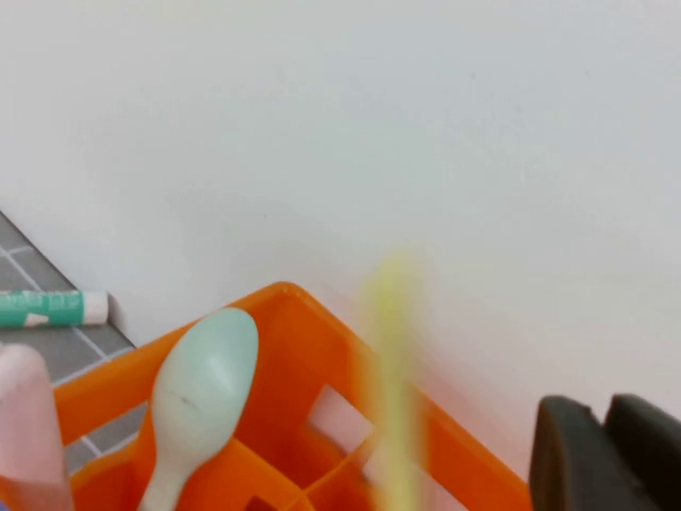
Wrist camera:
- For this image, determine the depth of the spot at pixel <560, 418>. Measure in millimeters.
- Estimated at 103 mm.
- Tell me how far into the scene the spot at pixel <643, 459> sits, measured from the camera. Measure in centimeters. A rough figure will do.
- About 10 cm from the camera.
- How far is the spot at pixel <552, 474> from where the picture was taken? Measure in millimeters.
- The camera is 100 mm from the spot at pixel <552, 474>.
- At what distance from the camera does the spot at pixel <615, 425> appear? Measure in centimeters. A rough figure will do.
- The camera is 11 cm from the spot at pixel <615, 425>.
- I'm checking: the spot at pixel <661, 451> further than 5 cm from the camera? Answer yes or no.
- Yes.
